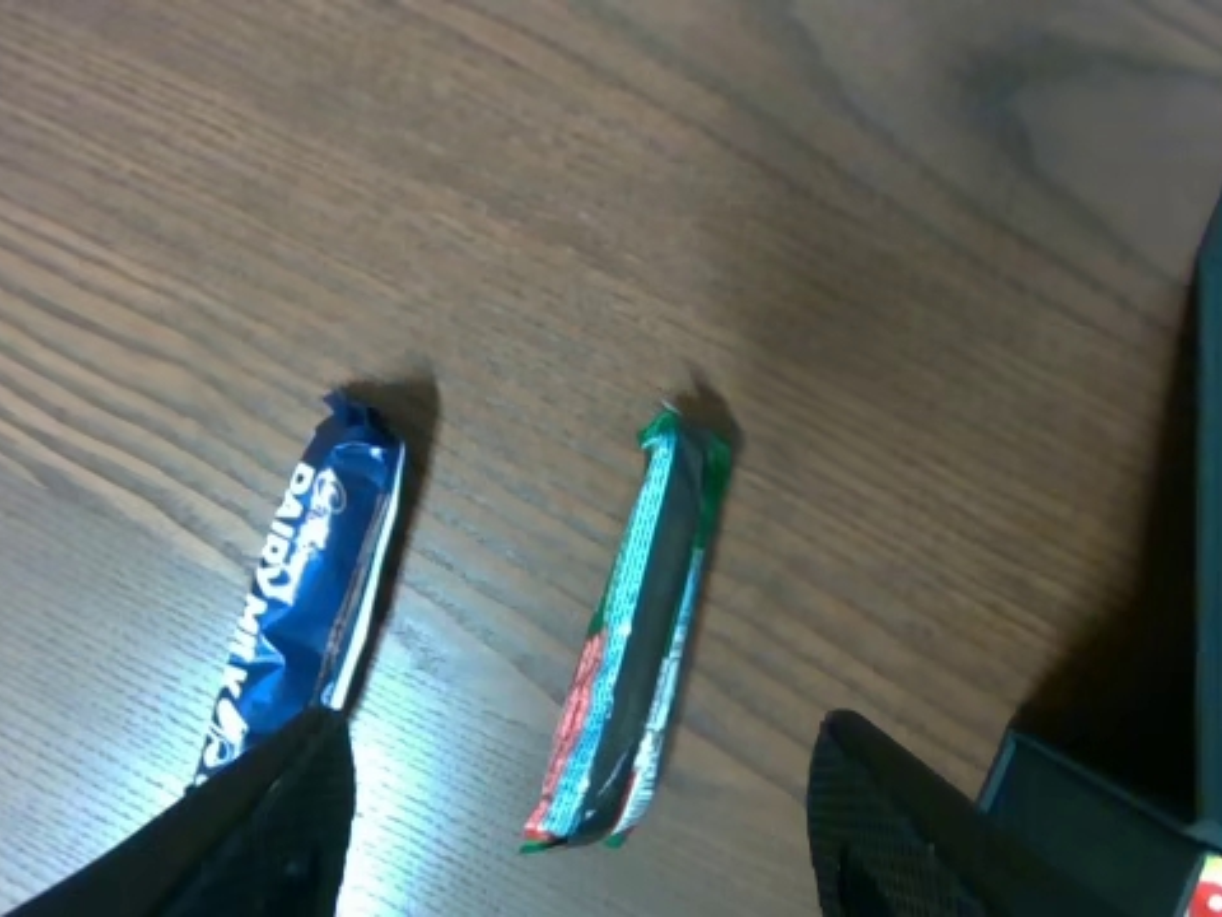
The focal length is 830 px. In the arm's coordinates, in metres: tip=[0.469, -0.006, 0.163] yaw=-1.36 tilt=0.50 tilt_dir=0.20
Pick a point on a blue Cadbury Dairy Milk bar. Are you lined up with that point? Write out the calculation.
Blue Cadbury Dairy Milk bar: at (309, 599)
Spot straight below the gripper: (565, 585)
Gap right in the picture ≈ -0.076 m
Gap up in the picture ≈ -0.002 m
Picture right, in the arm's axes = (cos(yaw), sin(yaw)) = (cos(-1.36), sin(-1.36)) = (0.209, -0.978)
Picture up, in the arm's axes = (-sin(yaw), cos(yaw)) = (0.978, 0.209)
Move = gap right × picture right + gap up × picture up = -0.076 × (0.209, -0.978) + (-0.002) × (0.978, 0.209) = (-0.018, 0.074) m
Target = tip + move = (0.469, -0.006) + (-0.018, 0.074) = (0.451, 0.068) m
Distance to move = √((-0.018)² + 0.074²) = 0.076 m
Lined up (within 0.02 m)? 0.076 ≥ 0.02, so no
